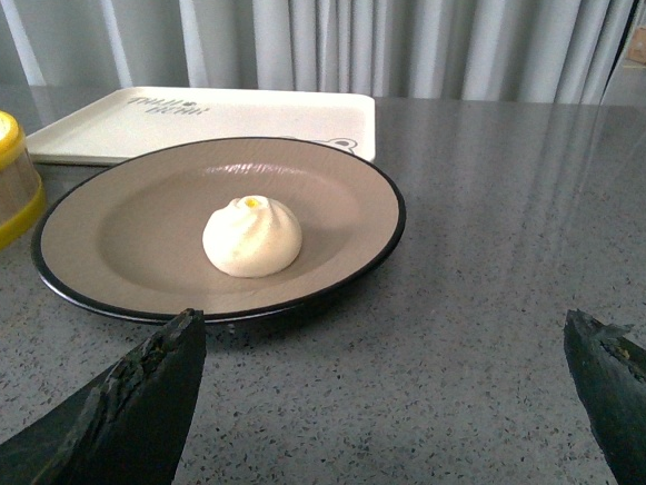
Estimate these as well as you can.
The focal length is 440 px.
How far apart sideways are the gripper tips and the bun, and in what direction? Give it in m.
0.056 m left

How much does the wrist need to advance for the fingertips to be even with the bun? Give it in m.
Around 0.133 m

What is the remaining forward travel for the fingers to reach the plate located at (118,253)? Give it in m.
Around 0.149 m

